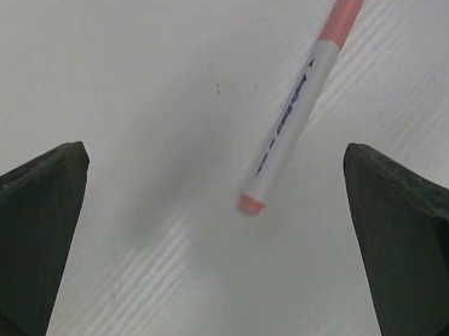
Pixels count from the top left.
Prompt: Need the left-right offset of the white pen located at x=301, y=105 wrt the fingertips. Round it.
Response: Roughly 4 cm right for the white pen located at x=301, y=105.

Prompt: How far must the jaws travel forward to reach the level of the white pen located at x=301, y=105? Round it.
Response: 6 cm more.

